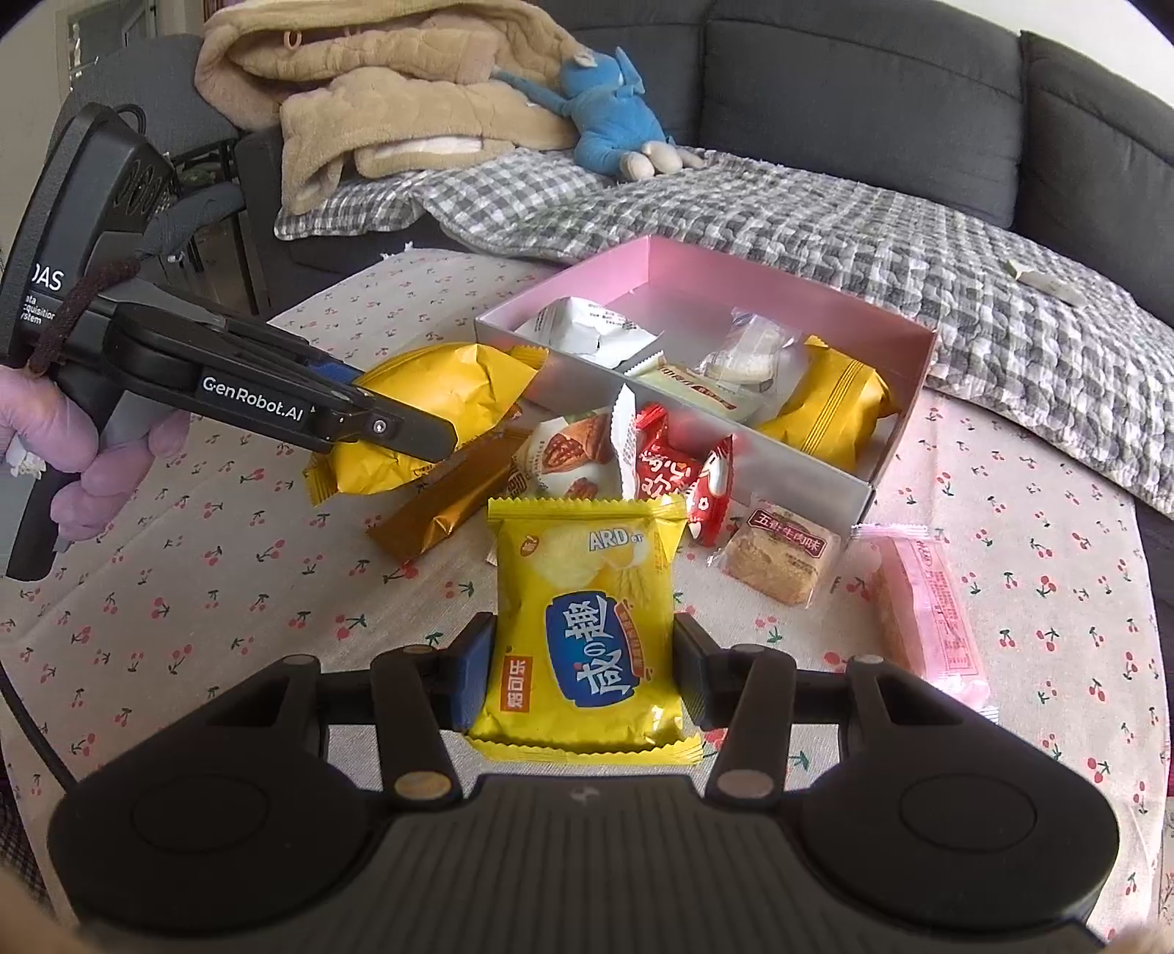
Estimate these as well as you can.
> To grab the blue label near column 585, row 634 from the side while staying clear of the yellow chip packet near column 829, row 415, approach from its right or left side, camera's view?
left
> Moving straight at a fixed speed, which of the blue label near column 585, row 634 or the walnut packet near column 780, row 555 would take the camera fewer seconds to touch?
the blue label
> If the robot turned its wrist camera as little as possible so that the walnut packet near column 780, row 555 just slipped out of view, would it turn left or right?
left
